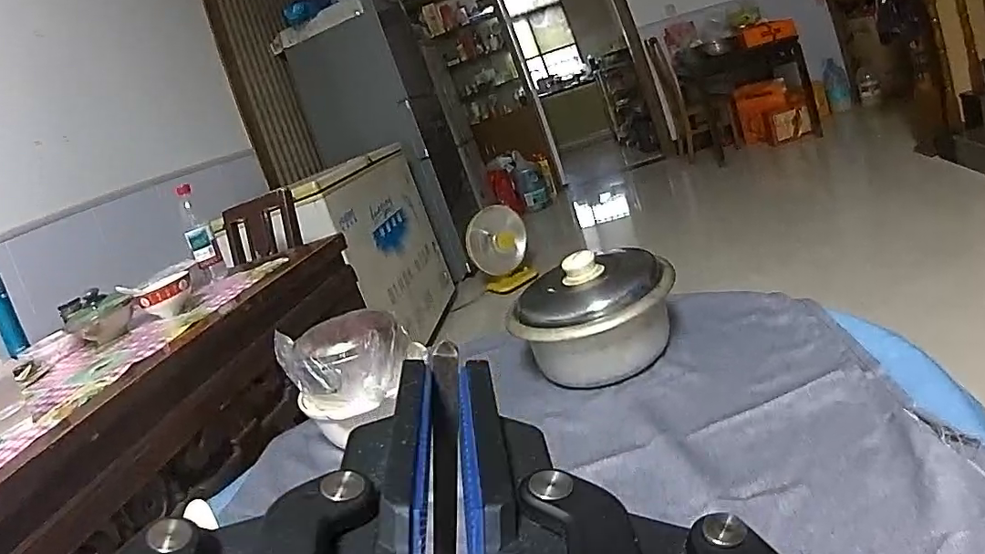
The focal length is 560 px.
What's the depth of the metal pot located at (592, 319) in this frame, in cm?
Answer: ~60.5 centimetres
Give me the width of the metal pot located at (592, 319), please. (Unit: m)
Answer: ~0.205 metres
